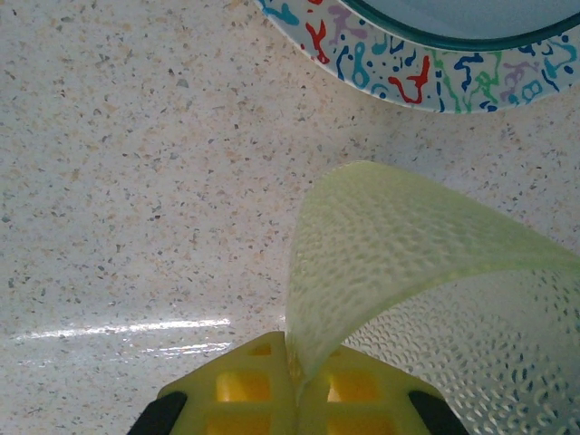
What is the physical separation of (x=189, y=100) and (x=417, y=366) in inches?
6.00

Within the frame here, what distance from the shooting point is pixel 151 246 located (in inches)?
7.57

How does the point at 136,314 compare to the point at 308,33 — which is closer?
the point at 308,33

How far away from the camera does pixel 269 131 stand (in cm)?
18.2

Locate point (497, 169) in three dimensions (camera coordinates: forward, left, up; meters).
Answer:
(0.203, -0.119, 0.030)

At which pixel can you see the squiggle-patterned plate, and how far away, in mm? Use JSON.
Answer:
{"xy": [408, 54], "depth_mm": 164}

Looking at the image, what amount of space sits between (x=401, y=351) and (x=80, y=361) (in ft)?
0.61

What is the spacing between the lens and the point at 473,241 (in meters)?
0.07

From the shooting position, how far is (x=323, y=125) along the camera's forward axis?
0.603 ft

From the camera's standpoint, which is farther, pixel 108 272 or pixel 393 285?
pixel 108 272

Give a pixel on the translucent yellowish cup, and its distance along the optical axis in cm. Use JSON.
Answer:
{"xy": [408, 262], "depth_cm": 7.0}

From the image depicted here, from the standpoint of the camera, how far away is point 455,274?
6.3cm

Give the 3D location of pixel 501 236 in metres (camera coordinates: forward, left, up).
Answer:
(0.070, -0.042, -0.003)

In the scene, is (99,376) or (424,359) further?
(99,376)

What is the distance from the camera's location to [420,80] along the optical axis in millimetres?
165

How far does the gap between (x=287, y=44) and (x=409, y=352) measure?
0.479 feet

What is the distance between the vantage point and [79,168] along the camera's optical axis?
0.18 metres

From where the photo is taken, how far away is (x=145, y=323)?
0.675ft
